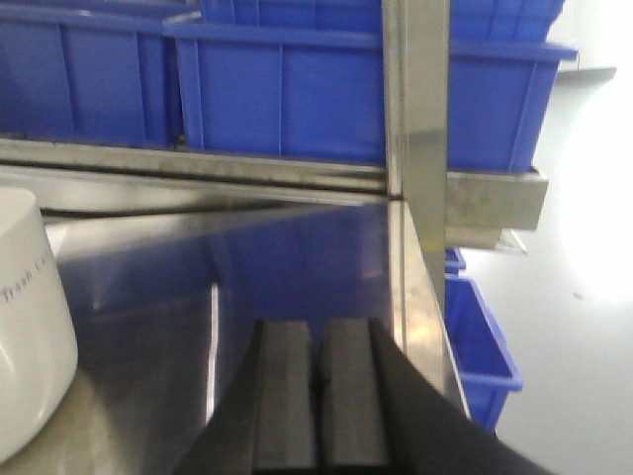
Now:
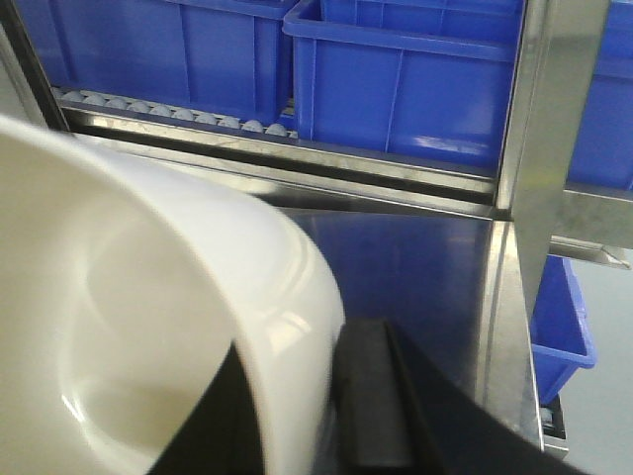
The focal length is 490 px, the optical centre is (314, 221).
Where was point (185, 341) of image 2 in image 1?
out of view
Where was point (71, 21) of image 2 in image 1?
out of view
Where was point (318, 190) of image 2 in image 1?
[215, 196]
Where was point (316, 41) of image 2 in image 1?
[196, 42]
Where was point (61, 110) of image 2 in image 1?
out of view
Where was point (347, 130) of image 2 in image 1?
[239, 137]
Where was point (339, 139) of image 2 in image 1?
[232, 148]
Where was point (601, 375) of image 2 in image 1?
[537, 418]
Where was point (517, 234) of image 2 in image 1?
[413, 214]
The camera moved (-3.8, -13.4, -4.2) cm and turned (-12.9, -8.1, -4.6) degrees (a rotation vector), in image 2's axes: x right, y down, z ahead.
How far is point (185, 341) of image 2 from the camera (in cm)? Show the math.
Same point in image 1: out of view, so can't triangulate
Depth ≈ 16.2 cm
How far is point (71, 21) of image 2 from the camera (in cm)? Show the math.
Same point in image 1: out of view, so can't triangulate
Depth ≈ 70.9 cm
